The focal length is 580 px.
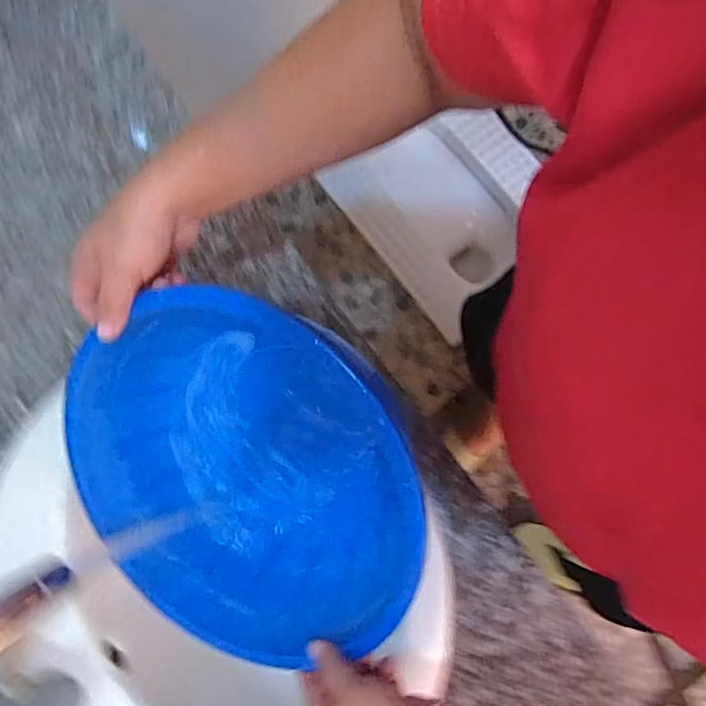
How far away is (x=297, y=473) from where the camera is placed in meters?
0.538

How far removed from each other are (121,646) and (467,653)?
0.331 metres

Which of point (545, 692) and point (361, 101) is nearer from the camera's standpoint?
point (361, 101)

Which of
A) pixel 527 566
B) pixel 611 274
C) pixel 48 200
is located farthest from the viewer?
pixel 48 200

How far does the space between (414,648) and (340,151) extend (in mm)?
438

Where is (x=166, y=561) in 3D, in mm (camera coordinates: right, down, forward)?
(-166, 186, 518)

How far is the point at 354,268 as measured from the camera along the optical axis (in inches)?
47.51

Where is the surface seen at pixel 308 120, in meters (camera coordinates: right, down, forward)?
(-0.030, -0.157, 0.392)

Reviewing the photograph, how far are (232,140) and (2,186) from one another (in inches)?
16.45

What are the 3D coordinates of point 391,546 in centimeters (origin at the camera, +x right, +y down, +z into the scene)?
(3.0, 15.2, 45.6)

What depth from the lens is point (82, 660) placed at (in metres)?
0.536

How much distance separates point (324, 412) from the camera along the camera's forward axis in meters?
0.509

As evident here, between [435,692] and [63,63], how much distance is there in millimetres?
789

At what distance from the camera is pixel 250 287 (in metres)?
0.637

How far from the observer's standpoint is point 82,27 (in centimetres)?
69.1

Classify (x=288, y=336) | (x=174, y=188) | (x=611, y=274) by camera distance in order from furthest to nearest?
(x=288, y=336), (x=174, y=188), (x=611, y=274)

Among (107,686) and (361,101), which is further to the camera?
(107,686)

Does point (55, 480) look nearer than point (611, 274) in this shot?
No

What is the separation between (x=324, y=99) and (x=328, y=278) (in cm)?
80.3

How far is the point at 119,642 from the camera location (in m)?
0.562

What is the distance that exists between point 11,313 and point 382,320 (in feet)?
2.323

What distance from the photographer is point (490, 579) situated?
1.827ft

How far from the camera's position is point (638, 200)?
241 mm
